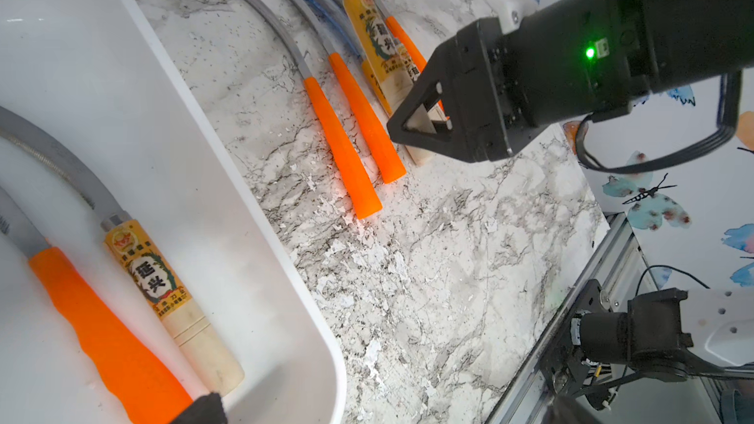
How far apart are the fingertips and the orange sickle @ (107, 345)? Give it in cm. 20.0 cm
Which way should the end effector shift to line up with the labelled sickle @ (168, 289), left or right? left
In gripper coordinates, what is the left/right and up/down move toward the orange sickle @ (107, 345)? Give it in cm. 16.7 cm to the left, then 6.8 cm down
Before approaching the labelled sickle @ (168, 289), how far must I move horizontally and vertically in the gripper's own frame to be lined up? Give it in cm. 13.9 cm to the left, then 4.9 cm down
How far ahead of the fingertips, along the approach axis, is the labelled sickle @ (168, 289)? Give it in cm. 11.5 cm
